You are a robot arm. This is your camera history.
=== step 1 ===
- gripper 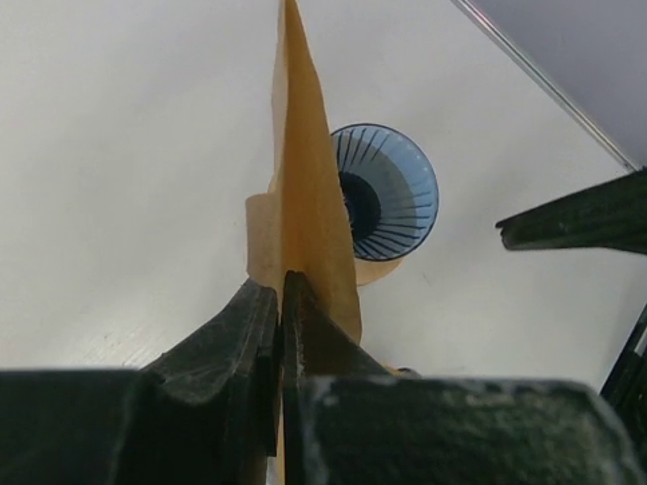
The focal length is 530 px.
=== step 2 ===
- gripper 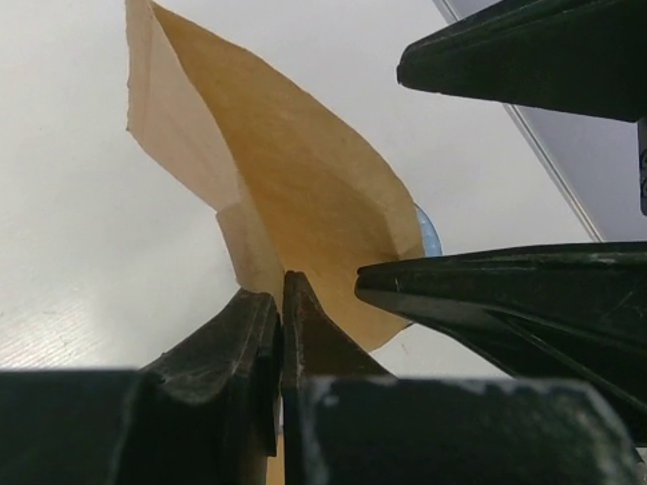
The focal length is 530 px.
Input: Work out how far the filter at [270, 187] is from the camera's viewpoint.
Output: Its depth is about 13.4 centimetres.
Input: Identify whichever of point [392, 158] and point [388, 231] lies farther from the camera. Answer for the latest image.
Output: I think point [392, 158].
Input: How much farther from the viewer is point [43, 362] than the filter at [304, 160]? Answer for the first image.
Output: Something like 26.1 centimetres.
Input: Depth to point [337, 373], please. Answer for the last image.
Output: Point [337, 373] sits about 7.7 centimetres away.
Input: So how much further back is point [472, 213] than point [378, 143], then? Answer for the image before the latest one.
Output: 17.9 centimetres farther.
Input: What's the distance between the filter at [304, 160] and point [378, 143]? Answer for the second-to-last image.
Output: It comes to 25.0 centimetres.
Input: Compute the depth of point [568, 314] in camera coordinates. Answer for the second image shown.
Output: 10.1 centimetres, roughly.
